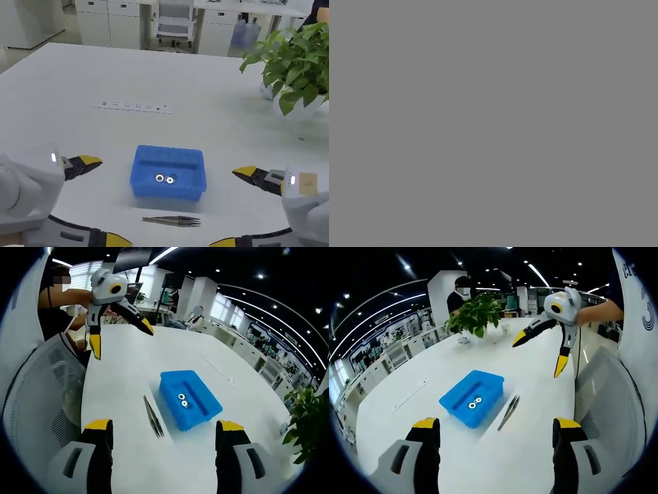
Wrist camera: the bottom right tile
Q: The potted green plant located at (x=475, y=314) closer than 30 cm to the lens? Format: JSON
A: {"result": false}
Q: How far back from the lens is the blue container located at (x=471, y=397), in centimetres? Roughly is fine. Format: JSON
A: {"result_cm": 33}
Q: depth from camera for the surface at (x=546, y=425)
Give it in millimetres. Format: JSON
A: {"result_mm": 219}
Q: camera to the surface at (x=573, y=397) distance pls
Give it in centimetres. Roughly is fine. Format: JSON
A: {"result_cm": 26}
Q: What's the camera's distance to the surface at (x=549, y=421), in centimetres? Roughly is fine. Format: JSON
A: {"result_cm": 23}
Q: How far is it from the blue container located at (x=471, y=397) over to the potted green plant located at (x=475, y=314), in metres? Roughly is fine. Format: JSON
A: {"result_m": 0.45}
